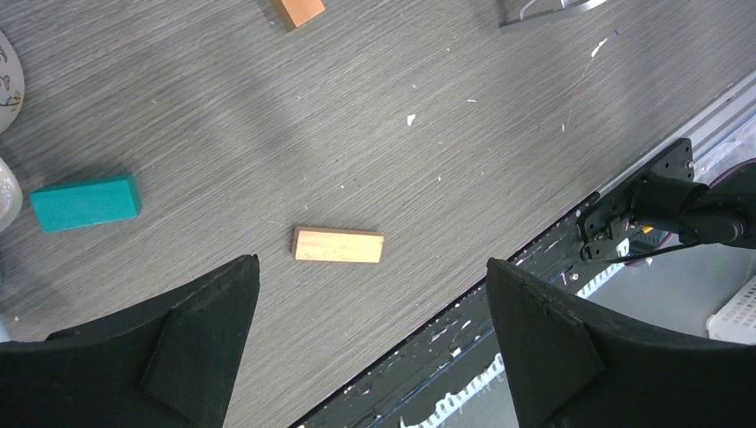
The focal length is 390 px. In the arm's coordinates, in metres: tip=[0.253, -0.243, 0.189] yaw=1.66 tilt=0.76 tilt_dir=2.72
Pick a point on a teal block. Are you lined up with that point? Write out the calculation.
Teal block: pixel (101, 201)
Spot straight below the gripper: (282, 193)
Gap right in the picture: about -0.115 m
Gap up in the picture: about 0.008 m, ignoring height (the point only appears below the landing spot because of the viewpoint)
Picture right, in the arm's axes = (cos(yaw), sin(yaw)) = (cos(1.66), sin(1.66)) = (-0.089, 0.996)
Picture up, in the arm's axes = (-sin(yaw), cos(yaw)) = (-0.996, -0.089)
Move = gap right * picture right + gap up * picture up = -0.115 * (-0.089, 0.996) + 0.008 * (-0.996, -0.089) = (0.002, -0.115) m
Goal = tip + move = (0.253, -0.243) + (0.002, -0.115) = (0.255, -0.358) m
Distance to move = sqrt(0.002^2 + (-0.115)^2) = 0.115 m
Lined up (within 0.02 m)? 0.115 >= 0.02, so no
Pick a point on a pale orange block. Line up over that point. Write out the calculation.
Pale orange block: pixel (321, 244)
Spot straight below the gripper: (282, 193)
Gap right in the picture: about 0.026 m
Gap up in the picture: about -0.042 m
Picture right, in the arm's axes = (cos(yaw), sin(yaw)) = (cos(1.66), sin(1.66)) = (-0.089, 0.996)
Picture up, in the arm's axes = (-sin(yaw), cos(yaw)) = (-0.996, -0.089)
Move = gap right * picture right + gap up * picture up = 0.026 * (-0.089, 0.996) + (-0.042) * (-0.996, -0.089) = (0.040, 0.030) m
Goal = tip + move = (0.253, -0.243) + (0.040, 0.030) = (0.293, -0.213) m
Distance to move = sqrt(0.040^2 + 0.030^2) = 0.050 m
Lined up to begin with (within 0.02 m)? 0.050 >= 0.02, so no
